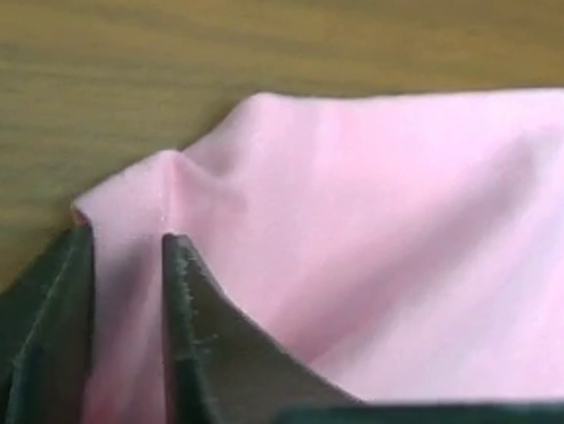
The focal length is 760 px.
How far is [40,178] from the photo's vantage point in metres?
0.159

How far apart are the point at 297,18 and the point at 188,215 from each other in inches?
2.23

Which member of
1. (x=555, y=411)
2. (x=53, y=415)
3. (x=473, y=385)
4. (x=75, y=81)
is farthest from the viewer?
(x=473, y=385)

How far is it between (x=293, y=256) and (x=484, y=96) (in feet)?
0.217

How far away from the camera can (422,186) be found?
18.9cm

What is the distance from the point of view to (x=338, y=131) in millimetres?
181

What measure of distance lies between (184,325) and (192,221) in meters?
0.068

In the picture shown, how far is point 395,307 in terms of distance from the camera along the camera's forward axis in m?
0.179

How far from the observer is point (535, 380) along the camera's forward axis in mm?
191

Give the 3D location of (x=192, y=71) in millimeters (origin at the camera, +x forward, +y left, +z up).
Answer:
(173, 21, 32)

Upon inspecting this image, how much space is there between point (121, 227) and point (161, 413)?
0.039m

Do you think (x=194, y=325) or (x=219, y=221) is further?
(x=219, y=221)

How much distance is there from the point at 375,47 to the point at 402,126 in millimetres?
21

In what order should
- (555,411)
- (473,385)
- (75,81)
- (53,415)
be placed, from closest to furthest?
(555,411) → (53,415) → (75,81) → (473,385)

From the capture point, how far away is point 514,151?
19.8 centimetres

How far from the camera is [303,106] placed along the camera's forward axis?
17.8 cm

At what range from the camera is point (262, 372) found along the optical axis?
3.35 inches

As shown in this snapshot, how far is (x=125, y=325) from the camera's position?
0.158m

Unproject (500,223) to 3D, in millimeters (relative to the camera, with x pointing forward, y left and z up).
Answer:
(191, -51, -2)

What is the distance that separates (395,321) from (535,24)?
0.295 ft

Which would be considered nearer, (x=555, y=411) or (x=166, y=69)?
(x=555, y=411)

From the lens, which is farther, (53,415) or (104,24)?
(104,24)

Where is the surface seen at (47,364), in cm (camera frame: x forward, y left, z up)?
(8.7, 2.7, -1.7)
